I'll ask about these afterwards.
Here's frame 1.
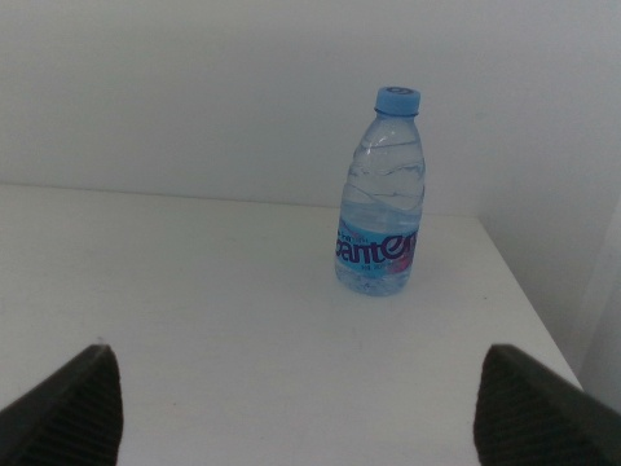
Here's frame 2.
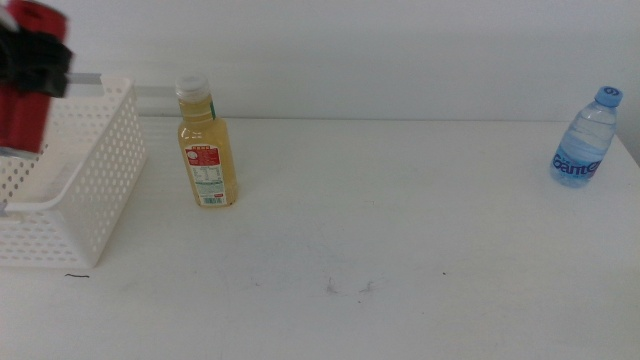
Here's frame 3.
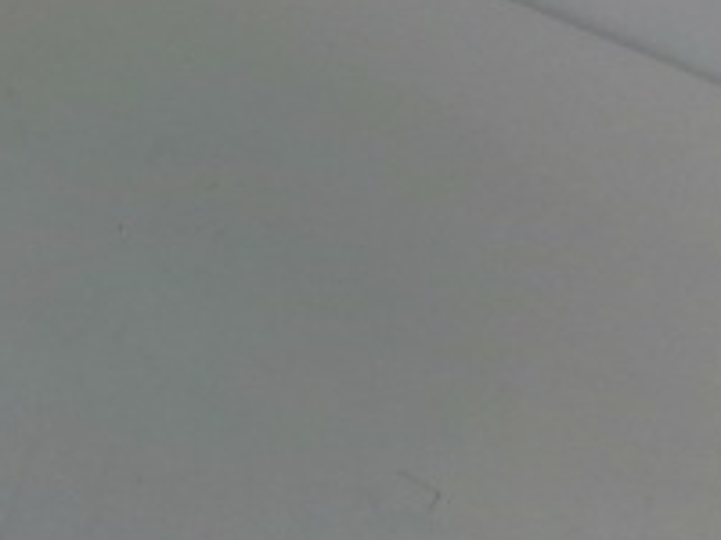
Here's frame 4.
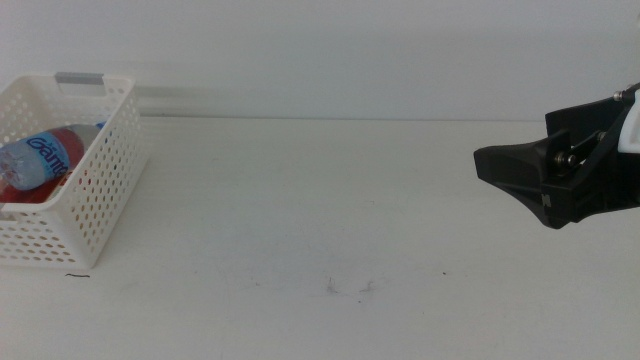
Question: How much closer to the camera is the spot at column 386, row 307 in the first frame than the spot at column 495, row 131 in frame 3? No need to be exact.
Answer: 12 cm

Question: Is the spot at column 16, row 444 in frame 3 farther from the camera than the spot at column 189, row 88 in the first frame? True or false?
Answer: false

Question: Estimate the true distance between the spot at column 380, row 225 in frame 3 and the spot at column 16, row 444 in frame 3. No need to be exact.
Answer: around 15 cm

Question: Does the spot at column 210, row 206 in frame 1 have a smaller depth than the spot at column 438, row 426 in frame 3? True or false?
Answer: false

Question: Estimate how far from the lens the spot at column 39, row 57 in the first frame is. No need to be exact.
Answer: around 58 cm

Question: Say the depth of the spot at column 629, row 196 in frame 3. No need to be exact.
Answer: around 59 cm

